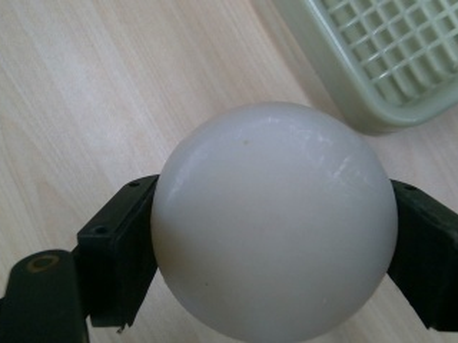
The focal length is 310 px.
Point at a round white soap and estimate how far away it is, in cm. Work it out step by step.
Position in the image: (275, 207)
Opposite edges: (152, 222), (395, 222)
Apparent span = 395 - 152 = 243 px
Actual span ≈ 6.1 cm
Depth = focal length * actual span / apparent span = 310 * 6.1 / 243 = 7.8 cm
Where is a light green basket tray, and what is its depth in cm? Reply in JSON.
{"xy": [404, 55], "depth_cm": 14.4}
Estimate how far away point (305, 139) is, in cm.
7.2
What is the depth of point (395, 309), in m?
0.17
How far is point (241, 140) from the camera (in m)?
0.07
